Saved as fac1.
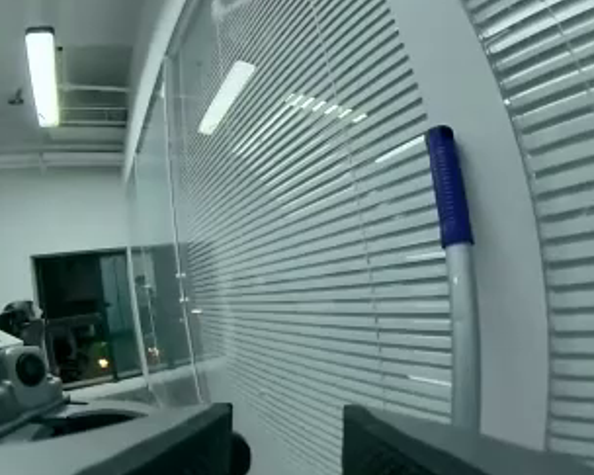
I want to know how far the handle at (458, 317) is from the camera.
24.9cm.
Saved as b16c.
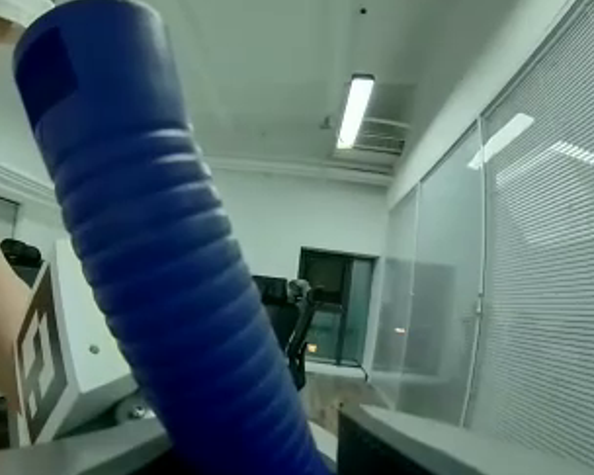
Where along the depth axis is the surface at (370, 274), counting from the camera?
462.8cm.
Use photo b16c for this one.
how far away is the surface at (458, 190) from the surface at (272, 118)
304.6cm.
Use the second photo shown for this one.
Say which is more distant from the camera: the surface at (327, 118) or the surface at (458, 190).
The surface at (327, 118).
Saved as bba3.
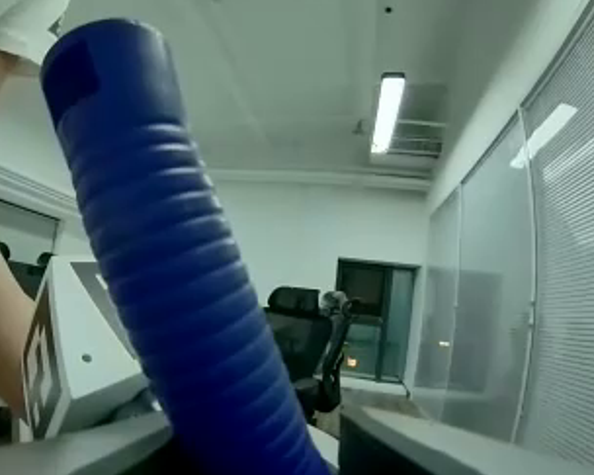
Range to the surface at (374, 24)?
259.0cm.
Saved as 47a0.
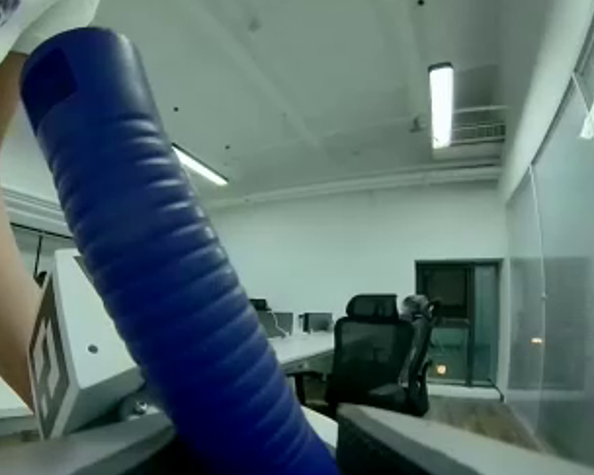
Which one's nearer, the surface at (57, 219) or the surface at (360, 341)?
The surface at (360, 341).
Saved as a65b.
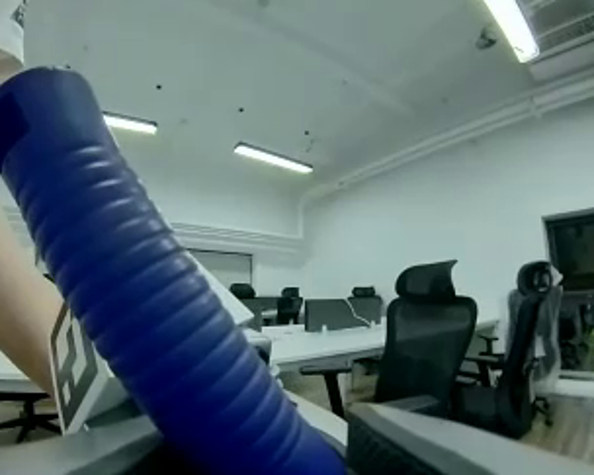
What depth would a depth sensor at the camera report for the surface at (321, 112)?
400.8cm.
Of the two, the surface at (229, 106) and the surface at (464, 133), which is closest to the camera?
The surface at (464, 133).
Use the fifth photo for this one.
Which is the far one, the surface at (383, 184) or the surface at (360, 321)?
The surface at (383, 184).
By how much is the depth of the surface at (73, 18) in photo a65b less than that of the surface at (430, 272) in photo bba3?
174.8cm.
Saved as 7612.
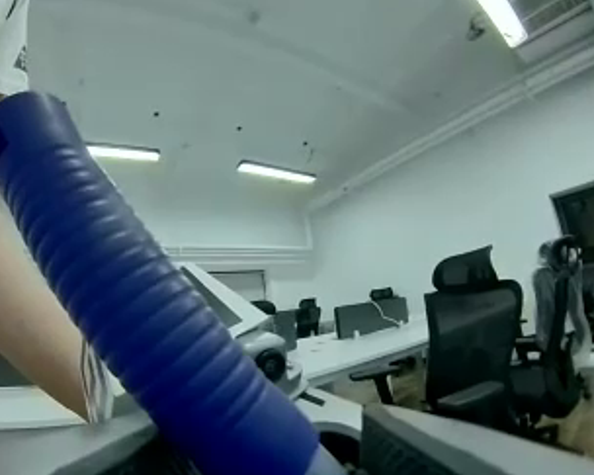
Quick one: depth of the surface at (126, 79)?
271.3cm.
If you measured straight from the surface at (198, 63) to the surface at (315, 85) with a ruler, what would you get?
138.8cm.
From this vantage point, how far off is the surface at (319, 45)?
286.2cm.
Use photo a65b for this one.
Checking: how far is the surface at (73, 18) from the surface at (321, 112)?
315.9cm.
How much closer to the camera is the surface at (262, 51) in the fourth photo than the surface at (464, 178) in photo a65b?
49.8cm.
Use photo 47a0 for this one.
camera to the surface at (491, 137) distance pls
329.7cm.
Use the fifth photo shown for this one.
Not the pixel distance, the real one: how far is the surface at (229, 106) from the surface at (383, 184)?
251.5cm.
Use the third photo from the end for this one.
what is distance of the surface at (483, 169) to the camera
356.7cm.
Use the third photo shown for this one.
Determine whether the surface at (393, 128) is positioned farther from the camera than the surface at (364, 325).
Nope.
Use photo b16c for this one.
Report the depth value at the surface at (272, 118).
431.2cm.
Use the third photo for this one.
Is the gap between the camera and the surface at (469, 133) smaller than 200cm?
Nope.
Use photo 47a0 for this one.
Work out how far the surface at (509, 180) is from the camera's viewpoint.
340.5cm.
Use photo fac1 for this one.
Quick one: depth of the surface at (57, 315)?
305.0cm.
